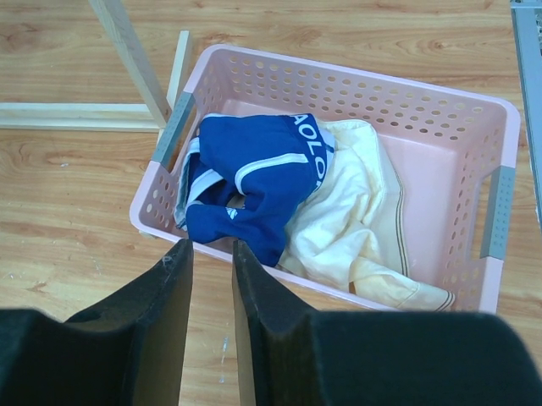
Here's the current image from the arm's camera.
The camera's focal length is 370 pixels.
The off-center distance of the pink basket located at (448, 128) from the gripper centerline is 22.6 cm to the right.
The forward distance from the fingertips along the tool axis to the pink basket is 20.7 cm.
